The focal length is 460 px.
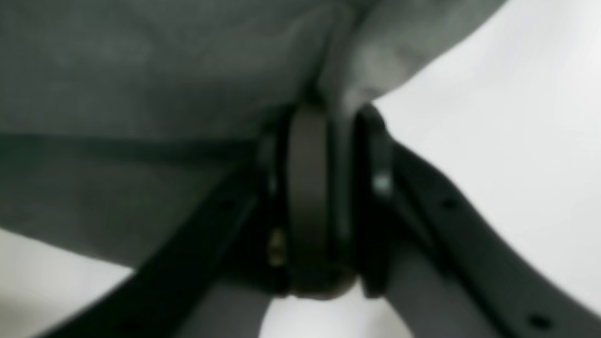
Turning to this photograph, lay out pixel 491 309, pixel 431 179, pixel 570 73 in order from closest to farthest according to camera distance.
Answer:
1. pixel 491 309
2. pixel 431 179
3. pixel 570 73

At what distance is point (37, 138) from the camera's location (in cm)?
14.2

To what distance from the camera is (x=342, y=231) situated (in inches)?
3.74

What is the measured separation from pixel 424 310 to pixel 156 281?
0.146 feet

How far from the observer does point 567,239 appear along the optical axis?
129 millimetres

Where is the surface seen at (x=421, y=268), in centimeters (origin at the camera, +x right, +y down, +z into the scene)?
(2.1, 1.7, 7.6)

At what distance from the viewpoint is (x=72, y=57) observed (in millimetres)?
136

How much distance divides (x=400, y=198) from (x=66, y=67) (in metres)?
0.105

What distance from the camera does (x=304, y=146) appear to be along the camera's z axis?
0.095 m

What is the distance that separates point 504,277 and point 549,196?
0.079m

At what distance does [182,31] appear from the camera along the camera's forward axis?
0.132m

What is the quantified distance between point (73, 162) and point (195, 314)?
3.86 inches

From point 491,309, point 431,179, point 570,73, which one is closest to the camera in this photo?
point 491,309

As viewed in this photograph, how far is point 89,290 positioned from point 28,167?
0.043 m

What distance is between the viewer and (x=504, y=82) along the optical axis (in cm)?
12.7

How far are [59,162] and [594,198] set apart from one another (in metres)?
0.158

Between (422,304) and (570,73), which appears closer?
(422,304)

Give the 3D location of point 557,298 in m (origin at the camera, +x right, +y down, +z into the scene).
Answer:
(0.035, 0.018, 0.060)

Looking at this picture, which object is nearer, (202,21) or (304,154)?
(304,154)

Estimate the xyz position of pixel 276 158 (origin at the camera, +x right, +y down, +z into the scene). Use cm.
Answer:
(-0.5, -0.2, 9.7)

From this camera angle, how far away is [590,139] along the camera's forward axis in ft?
0.404

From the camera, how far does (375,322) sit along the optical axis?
138 millimetres

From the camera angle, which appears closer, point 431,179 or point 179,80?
point 431,179
